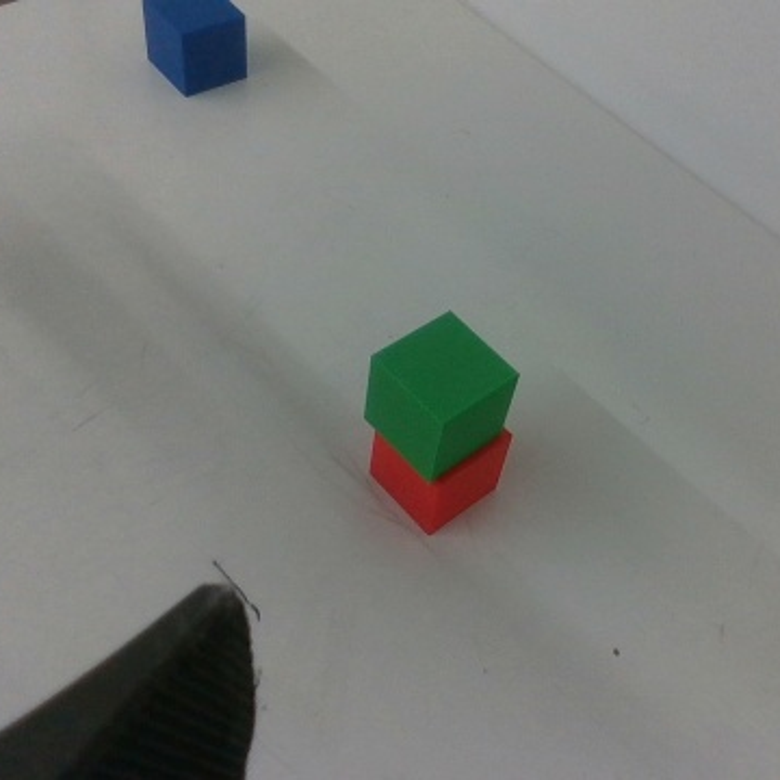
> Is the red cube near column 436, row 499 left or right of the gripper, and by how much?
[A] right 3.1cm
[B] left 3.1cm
B
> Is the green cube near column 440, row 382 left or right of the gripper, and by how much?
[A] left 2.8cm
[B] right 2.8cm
A
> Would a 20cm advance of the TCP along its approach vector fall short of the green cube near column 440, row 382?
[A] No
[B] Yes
B
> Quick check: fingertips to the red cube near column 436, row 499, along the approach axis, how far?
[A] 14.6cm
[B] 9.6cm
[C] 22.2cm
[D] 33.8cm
D
